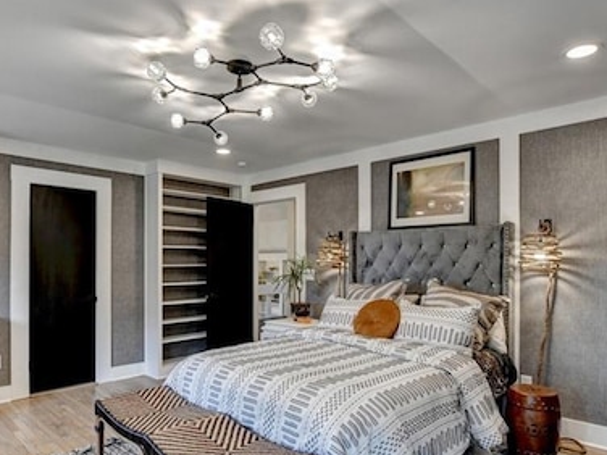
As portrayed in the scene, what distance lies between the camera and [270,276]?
7.03m

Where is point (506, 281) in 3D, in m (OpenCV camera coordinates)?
(1.60, 0.43, 3.41)

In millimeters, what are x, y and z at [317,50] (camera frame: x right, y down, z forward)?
(80, -940, 2443)

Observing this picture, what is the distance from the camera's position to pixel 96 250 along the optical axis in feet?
16.1

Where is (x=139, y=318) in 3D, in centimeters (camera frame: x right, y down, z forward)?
(-190, 108, 521)

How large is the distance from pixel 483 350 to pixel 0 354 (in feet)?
14.0

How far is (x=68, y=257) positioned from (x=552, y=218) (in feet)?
15.0

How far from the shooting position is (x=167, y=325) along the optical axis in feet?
18.2

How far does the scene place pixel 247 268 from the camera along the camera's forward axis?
5.77m

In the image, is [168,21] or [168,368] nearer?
[168,21]

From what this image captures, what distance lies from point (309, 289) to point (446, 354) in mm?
2401

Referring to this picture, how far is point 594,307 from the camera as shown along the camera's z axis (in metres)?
3.02

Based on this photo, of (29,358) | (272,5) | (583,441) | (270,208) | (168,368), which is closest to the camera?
(272,5)

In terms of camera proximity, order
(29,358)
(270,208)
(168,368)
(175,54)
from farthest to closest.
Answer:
1. (270,208)
2. (168,368)
3. (29,358)
4. (175,54)

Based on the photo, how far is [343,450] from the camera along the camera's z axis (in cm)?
183

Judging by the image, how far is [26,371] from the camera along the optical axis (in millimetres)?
4345

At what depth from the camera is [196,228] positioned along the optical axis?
582 cm

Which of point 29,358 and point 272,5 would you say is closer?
point 272,5

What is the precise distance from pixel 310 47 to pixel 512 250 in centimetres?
223

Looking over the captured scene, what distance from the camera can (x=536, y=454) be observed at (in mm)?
2668

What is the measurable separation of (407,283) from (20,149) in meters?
3.89

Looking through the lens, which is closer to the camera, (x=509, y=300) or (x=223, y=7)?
(x=223, y=7)

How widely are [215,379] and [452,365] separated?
1.42 meters
